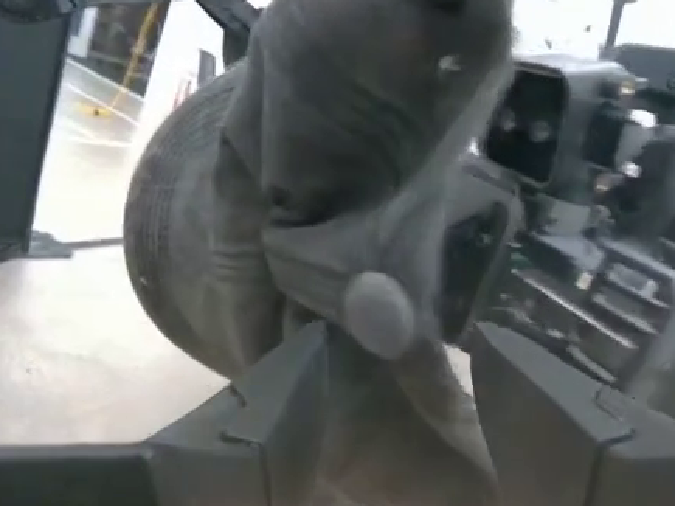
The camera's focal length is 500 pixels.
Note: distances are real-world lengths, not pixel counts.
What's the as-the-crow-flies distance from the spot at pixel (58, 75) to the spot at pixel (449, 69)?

231.4 centimetres.

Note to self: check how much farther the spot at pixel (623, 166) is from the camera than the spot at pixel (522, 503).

10.6 centimetres.

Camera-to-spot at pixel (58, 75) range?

202.0 centimetres.

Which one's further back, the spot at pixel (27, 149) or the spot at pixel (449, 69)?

The spot at pixel (27, 149).

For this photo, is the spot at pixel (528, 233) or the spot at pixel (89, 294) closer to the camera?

The spot at pixel (528, 233).

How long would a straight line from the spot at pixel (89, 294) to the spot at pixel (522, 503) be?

228.2 centimetres.

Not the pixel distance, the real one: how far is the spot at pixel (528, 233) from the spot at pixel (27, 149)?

229.4 centimetres.

